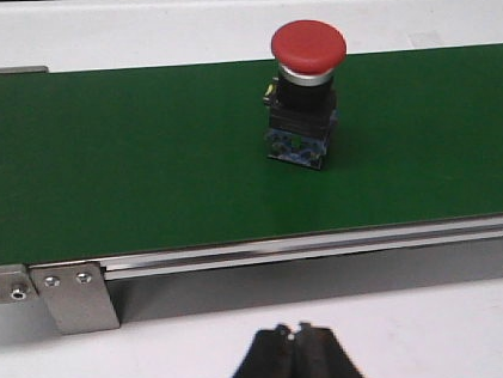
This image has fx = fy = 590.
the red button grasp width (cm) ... 4
